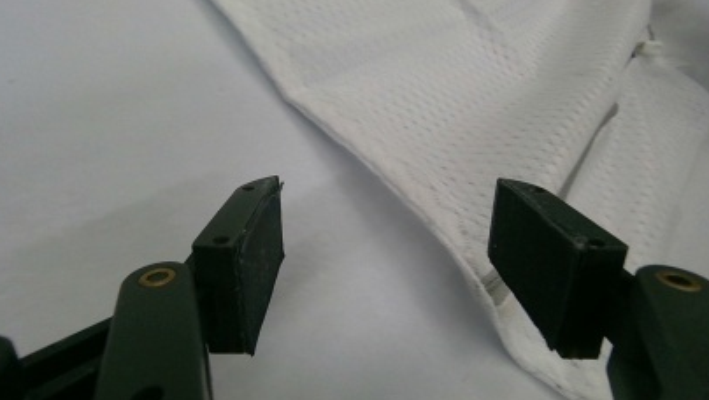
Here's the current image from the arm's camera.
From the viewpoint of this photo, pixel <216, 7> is 7 inches away.
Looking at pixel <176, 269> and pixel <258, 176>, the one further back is pixel <258, 176>.
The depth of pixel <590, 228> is 3 inches.
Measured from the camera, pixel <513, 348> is 6 inches away.
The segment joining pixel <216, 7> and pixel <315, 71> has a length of 2 inches.
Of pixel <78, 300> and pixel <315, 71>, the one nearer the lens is pixel <78, 300>.
